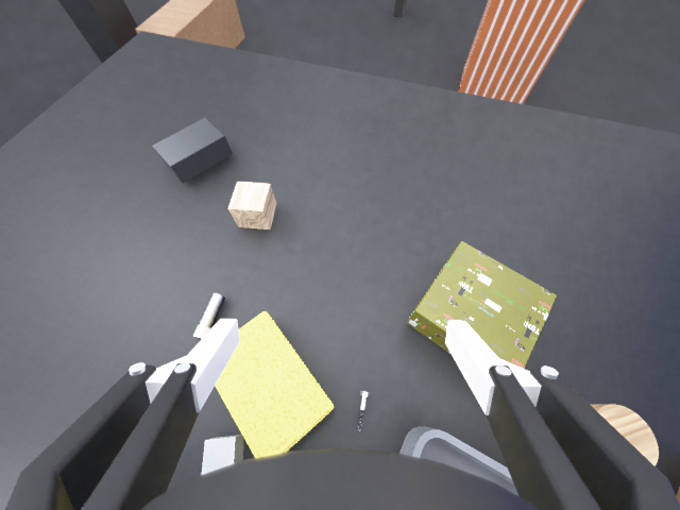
Question: Which one is less deep in the scene, the bolt near (x=362, y=408) or pixel (x=303, y=0)?
Answer: the bolt near (x=362, y=408)

Question: Where along the depth axis is the box near (x=485, y=305), counting from the camera, in mm?
Answer: 289 millimetres

Question: Depth to pixel (x=498, y=89), please. Use mm.
Answer: 1462 millimetres

Question: Camera distance of the sponge near (x=271, y=390), in mm?
Answer: 264 millimetres

